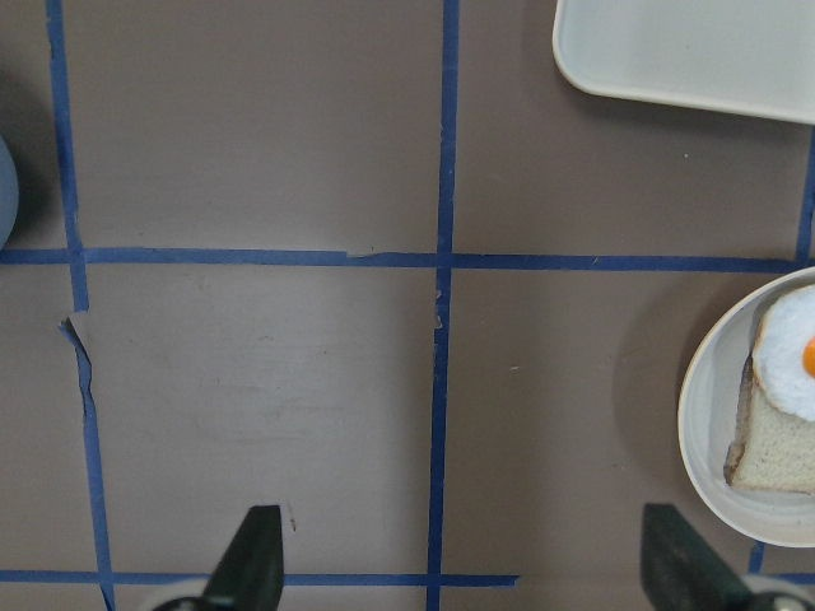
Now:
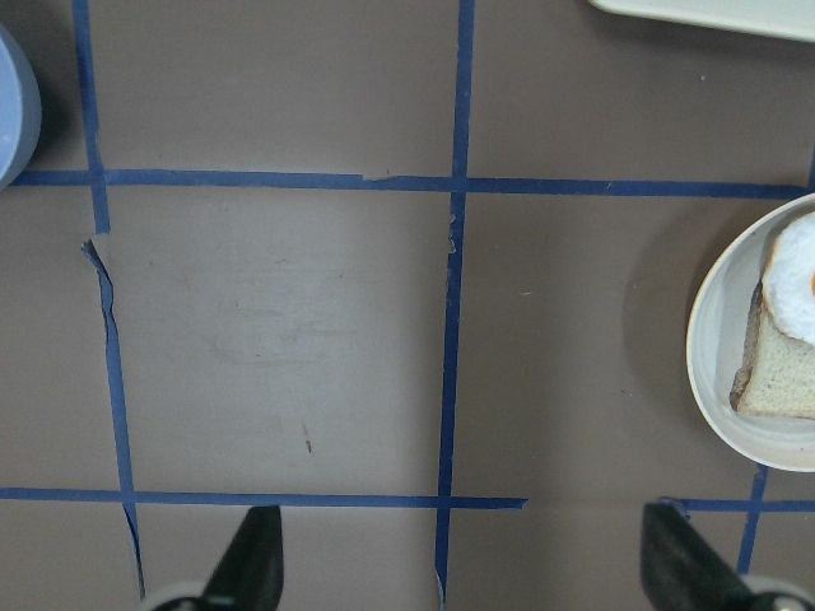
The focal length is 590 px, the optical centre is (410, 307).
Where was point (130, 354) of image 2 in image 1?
[109, 433]
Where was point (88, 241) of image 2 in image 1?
[66, 319]
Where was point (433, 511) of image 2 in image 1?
[423, 589]
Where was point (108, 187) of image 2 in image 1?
[87, 265]
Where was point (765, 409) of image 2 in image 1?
[760, 483]
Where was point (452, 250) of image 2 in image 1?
[438, 325]
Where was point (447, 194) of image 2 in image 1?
[433, 269]
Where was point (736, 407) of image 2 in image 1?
[730, 482]
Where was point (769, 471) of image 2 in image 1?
[766, 546]
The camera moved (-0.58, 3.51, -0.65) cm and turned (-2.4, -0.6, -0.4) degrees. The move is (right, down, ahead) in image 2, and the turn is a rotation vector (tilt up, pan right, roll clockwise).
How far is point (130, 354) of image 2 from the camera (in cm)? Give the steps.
Same point in image 1: (109, 433)
Lens distortion: small
Without the rotation = (109, 433) rotated by (2.4, 0.6, 0.4) degrees = (118, 405)
Disparity in y = 405 - 354 = 51 px
Pixels from centre = 405 - 307 = 98 px
Depth = (focal length × move down - pixels from centre × move ahead) / disparity = (590 × 3.51 - 98 × (-0.65)) / 51 = (2070.9 - (-63.7)) / 51 = 2134.6 / 51 = 41.9 cm
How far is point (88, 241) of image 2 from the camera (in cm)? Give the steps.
Same point in image 1: (66, 319)
Lens distortion: small
Without the rotation = (66, 319) rotated by (2.4, 0.6, 0.4) degrees = (74, 292)
Disparity in y = 292 - 241 = 51 px
Pixels from centre = 292 - 307 = -15 px
Depth = (focal length × move down - pixels from centre × move ahead) / disparity = (590 × 3.51 - (-15) × (-0.65)) / 51 = (2070.9 - 9.75) / 51 = 2061.15 / 51 = 40.4 cm
